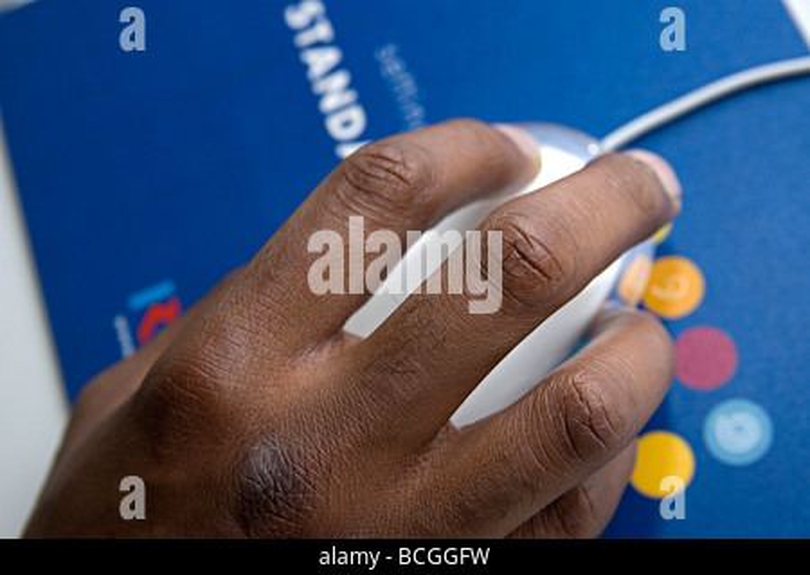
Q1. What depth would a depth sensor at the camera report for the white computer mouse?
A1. 11.0 in

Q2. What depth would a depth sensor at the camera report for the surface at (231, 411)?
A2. 10.5 in

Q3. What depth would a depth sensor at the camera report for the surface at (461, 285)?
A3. 9.9 in

